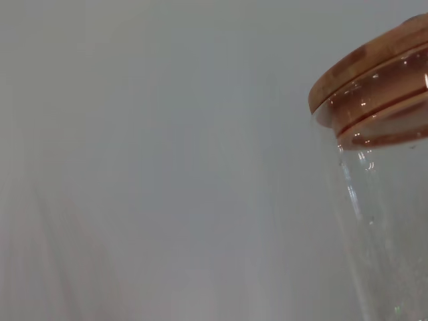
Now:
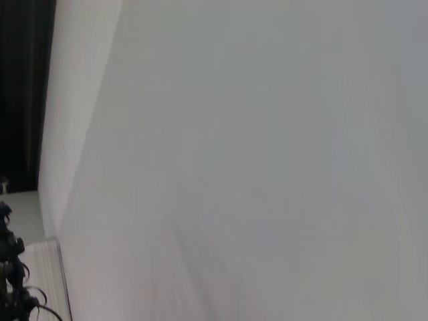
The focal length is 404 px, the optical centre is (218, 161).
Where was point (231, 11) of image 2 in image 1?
out of view
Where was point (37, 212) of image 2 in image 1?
out of view
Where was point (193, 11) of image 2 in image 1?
out of view
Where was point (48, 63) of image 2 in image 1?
out of view
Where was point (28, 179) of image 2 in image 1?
out of view
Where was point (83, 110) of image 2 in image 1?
out of view
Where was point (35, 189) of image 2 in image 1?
out of view
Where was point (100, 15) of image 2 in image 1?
out of view
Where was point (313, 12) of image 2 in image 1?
out of view
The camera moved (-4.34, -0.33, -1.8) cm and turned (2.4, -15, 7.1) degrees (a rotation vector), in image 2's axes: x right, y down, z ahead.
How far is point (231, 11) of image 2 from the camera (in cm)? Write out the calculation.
Match in image 1: out of view, so can't triangulate
Estimated depth ≈ 39.4 cm
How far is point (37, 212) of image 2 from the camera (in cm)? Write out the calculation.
Match in image 1: out of view, so can't triangulate
Estimated depth ≈ 178.3 cm
